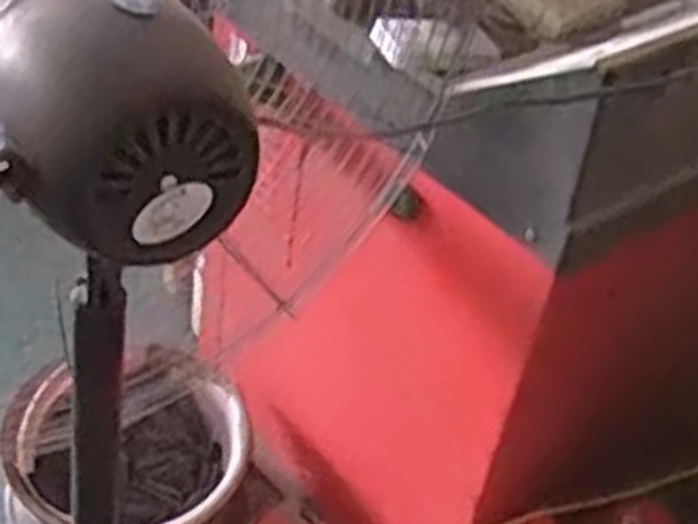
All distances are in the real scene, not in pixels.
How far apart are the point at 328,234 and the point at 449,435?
360mm

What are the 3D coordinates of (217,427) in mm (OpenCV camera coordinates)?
(-192, 241, 1583)

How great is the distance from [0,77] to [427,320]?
100.5 cm

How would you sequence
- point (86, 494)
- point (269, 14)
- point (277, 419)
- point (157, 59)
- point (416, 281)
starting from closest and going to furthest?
point (157, 59), point (86, 494), point (269, 14), point (416, 281), point (277, 419)

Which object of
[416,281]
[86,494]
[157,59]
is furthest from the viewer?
[416,281]

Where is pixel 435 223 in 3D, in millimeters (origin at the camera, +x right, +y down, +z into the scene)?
(118, -53, 1491)

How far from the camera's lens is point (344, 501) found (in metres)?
1.666

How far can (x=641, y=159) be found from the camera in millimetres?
1051

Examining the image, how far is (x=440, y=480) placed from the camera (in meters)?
1.527

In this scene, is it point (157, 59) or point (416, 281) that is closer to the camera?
point (157, 59)

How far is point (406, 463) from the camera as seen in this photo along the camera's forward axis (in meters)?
1.584

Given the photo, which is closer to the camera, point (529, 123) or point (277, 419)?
point (529, 123)

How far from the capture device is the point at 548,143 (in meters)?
1.001

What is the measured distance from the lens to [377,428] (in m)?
1.635

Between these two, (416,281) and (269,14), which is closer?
(269,14)

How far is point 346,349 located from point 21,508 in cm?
53.6

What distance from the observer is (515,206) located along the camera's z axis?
42.19 inches

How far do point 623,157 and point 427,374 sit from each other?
0.599 metres

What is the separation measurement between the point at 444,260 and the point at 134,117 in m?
0.971

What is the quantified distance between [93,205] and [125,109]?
0.053 metres

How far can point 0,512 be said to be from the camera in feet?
5.162

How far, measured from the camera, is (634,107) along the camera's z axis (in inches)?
38.60

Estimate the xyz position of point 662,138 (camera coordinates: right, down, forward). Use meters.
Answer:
(0.295, -0.117, 1.045)
